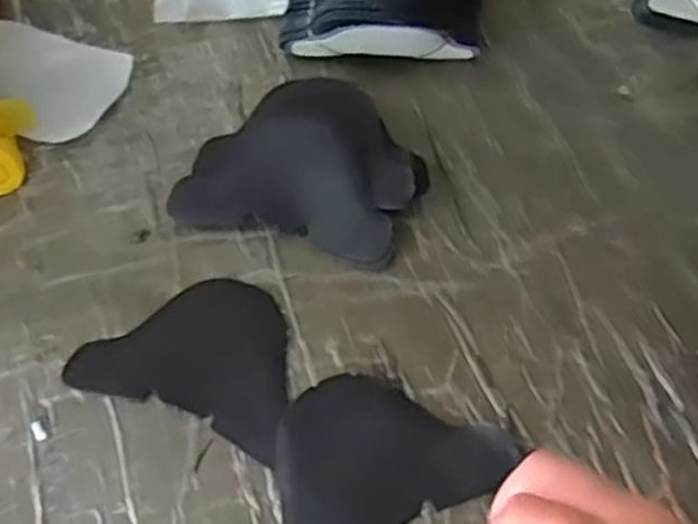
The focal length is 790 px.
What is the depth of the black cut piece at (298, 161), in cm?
51.5
